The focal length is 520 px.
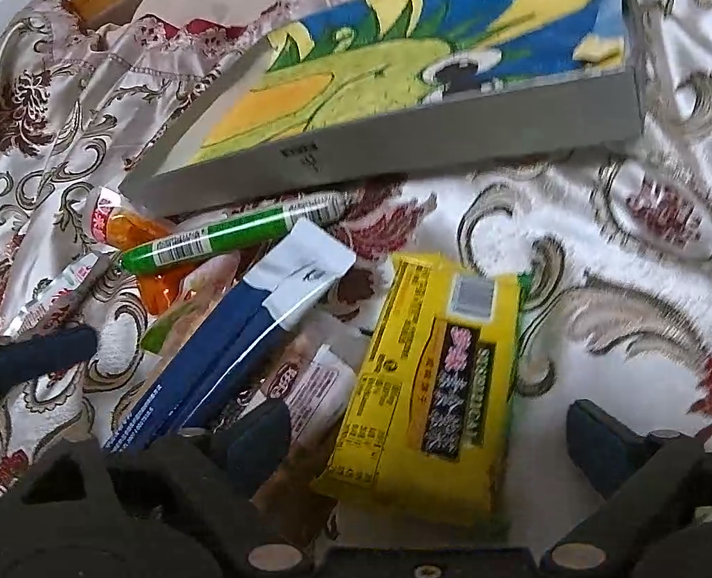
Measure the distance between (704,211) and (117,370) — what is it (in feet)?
1.045

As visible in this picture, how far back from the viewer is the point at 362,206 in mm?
280

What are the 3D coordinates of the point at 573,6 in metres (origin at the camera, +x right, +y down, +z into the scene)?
(0.146, -0.199, 0.299)

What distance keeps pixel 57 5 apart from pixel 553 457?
896 mm

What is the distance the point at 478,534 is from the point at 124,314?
257 millimetres

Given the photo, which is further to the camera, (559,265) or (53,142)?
(53,142)

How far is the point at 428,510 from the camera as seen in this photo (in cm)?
14.2

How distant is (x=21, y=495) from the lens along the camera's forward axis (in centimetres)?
6.9

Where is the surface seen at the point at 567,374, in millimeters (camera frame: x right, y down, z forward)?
(71, 29, 163)

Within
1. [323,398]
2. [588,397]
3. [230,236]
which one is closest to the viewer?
[588,397]

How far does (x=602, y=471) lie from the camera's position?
107mm

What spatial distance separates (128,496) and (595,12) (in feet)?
1.106

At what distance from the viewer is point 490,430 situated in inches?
6.04

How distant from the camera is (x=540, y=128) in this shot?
7.96 inches

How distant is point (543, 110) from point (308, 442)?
6.23 inches

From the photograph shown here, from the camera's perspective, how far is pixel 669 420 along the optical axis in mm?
135

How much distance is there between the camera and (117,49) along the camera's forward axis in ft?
1.880

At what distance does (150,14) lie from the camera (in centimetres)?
57.7

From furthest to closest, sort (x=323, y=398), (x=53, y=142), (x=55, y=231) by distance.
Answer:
(x=53, y=142) > (x=55, y=231) > (x=323, y=398)

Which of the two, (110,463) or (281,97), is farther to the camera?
(281,97)

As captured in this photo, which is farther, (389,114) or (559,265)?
(389,114)

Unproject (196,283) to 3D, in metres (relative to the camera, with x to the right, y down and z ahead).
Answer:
(-0.088, -0.003, 0.275)

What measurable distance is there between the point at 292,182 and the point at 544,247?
14.5 cm
